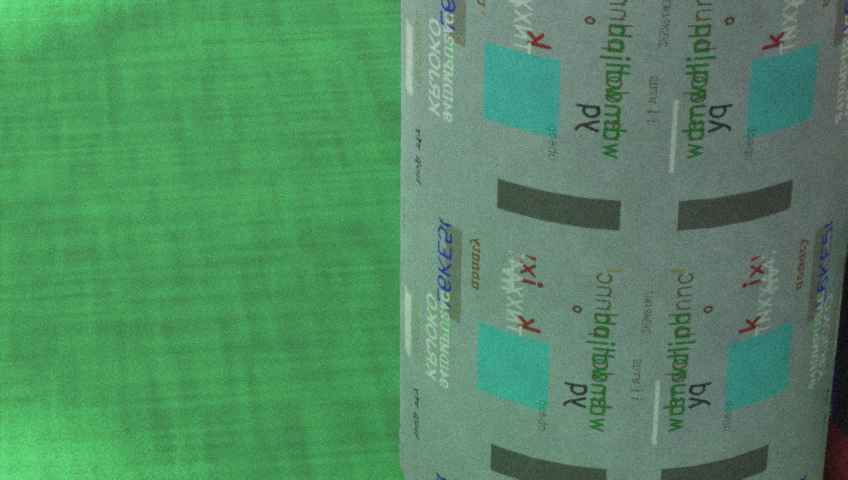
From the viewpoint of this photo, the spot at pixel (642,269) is 0.417 metres away.
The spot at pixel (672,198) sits 0.410 metres from the camera.
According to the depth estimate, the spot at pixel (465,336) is 0.438 metres from the camera.
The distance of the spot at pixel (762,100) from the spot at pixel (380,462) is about 0.128 metres.
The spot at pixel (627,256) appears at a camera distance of 0.416 metres.
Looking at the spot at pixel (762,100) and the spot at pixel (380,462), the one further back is the spot at pixel (380,462).
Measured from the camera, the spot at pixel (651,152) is 0.406 metres away.
